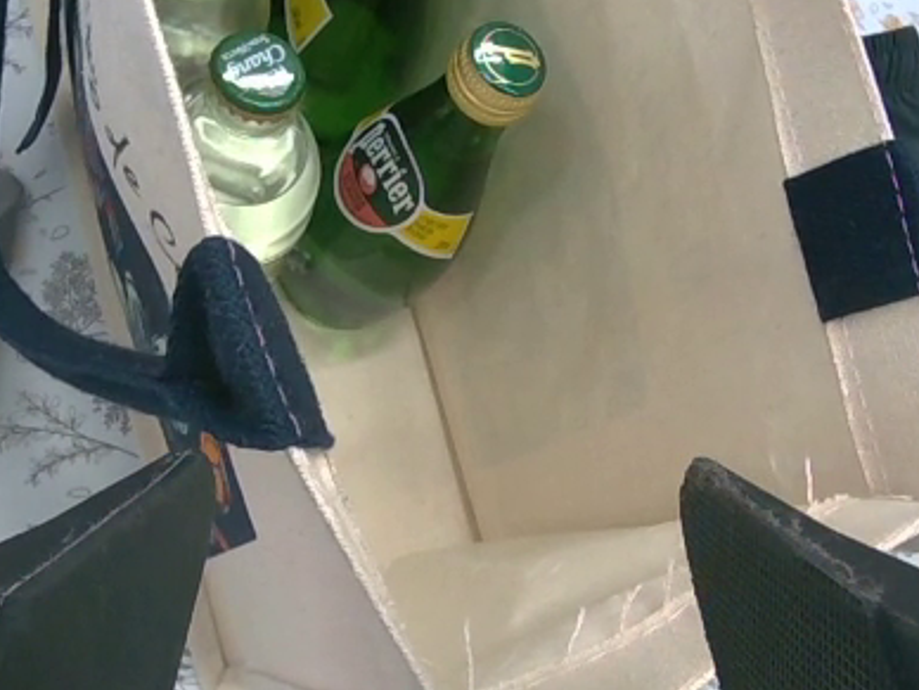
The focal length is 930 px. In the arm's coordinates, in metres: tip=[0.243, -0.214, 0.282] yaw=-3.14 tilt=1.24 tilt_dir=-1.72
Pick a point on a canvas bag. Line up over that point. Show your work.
Canvas bag: pixel (354, 612)
Where the gripper would land: (189, 603)
Offset right in the picture ≈ -0.006 m (measured in the arm's xy plane; from this camera angle, the point appears right of the landing spot)
Offset up in the picture ≈ -0.020 m
Picture right, in the arm's axes = (cos(yaw), sin(yaw)) = (cos(-3.14), sin(-3.14)) = (-1.000, -0.002)
Picture up, in the arm's axes = (-sin(yaw), cos(yaw)) = (0.002, -1.000)
Move = offset right × picture right + offset up × picture up = -0.006 × (-1.000, -0.002) + (-0.020) × (0.002, -1.000) = (0.006, 0.020) m
Target = tip + move = (0.243, -0.214) + (0.006, 0.020) = (0.249, -0.194) m
Length of the move = √(0.006² + 0.020²) = 0.021 m
Lined up before the move (within 0.02 m)? 0.021 ≥ 0.02, so no
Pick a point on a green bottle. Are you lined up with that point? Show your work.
Green bottle: pixel (401, 193)
Where the gripper would land: (189, 603)
Offset right in the picture ≈ 0.038 m
Offset up in the picture ≈ 0.127 m
Picture right, in the arm's axes = (cos(yaw), sin(yaw)) = (cos(-3.14), sin(-3.14)) = (-1.000, -0.002)
Picture up, in the arm's axes = (-sin(yaw), cos(yaw)) = (0.002, -1.000)
Move = offset right × picture right + offset up × picture up = 0.038 × (-1.000, -0.002) + 0.127 × (0.002, -1.000) = (-0.038, -0.127) m
Target = tip + move = (0.243, -0.214) + (-0.038, -0.127) = (0.205, -0.341) m
Length of the move = √((-0.038)² + (-0.127)²) = 0.133 m
Lined up (within 0.02 m)? 0.133 ≥ 0.02, so no
